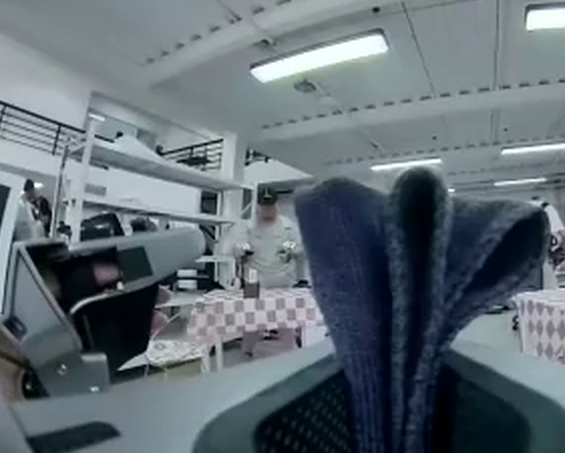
Where along the depth axis is the spot at [262, 119], counting from the camera? I need it in meters. Reply in plain English. Answer: 4.29 meters or so.
Tell me the distance between the camera and the spot at [342, 111]. I need it in meters. Reply in plain English. Answer: 3.75 meters from the camera.
the spot at [250, 5] or the spot at [517, 91] nearer to camera
Reply in plain English. Answer: Going with the spot at [250, 5].
How far does the spot at [342, 111] sit from the spot at [340, 89]? I need it in meters. Reply in plain English. Answer: They're about 0.54 meters apart.
Find the real distance, not the image one, between the spot at [517, 91] and the spot at [187, 73]. I need it in meters. Reply in plain English. Answer: About 3.78 meters.
please estimate depth for the spot at [230, 353]
I need it in meters. Reply in plain English. Answer: It's 3.30 meters away.
How far is it from the spot at [250, 5] over to the spot at [230, 353]? I need it in meters. Reply in plain English. Answer: Somewhere around 3.26 meters.
Depth estimate for the spot at [187, 73], please. I need it in meters. Reply in plain English. Answer: Depth: 3.22 meters.
